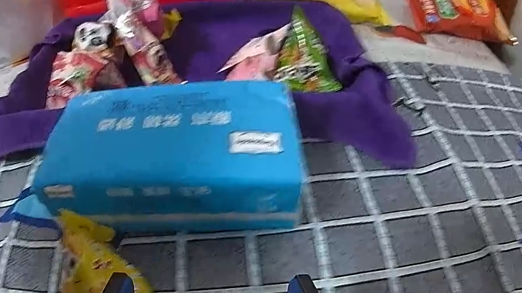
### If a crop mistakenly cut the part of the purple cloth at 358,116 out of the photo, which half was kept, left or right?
Left

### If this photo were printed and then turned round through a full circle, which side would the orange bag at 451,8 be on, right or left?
Right

